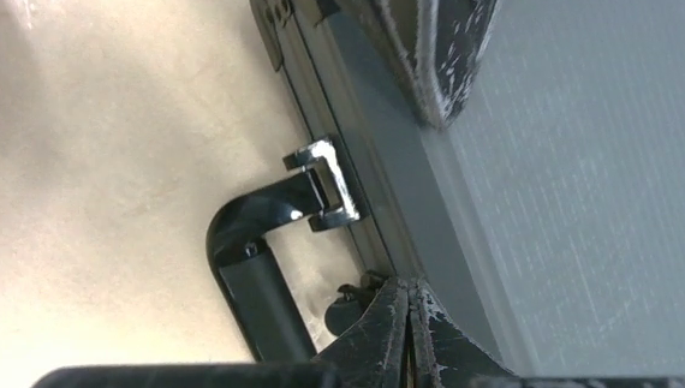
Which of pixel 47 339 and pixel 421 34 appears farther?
pixel 47 339

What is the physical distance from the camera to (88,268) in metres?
0.226

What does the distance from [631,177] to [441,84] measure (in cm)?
9.9

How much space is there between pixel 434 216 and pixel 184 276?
0.122 m

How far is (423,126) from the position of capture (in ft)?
0.534

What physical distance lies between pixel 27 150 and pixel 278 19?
11.1 centimetres

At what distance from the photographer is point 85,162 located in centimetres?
22.6

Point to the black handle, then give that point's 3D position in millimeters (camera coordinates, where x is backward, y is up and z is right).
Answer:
(256, 294), at (-226, -43, -35)

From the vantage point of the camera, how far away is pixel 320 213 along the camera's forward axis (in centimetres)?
21.3

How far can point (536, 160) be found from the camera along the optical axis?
173mm

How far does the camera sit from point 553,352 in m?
0.175

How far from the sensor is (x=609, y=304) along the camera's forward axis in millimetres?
182

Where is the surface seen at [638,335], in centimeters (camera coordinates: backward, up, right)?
(-18.6, -5.5, 11.4)

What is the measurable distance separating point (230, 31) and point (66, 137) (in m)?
0.080

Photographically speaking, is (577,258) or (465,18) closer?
(465,18)

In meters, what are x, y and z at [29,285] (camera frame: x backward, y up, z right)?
(-0.220, -0.036, -0.121)

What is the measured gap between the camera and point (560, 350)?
0.578ft

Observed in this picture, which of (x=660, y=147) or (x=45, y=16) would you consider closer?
(x=660, y=147)
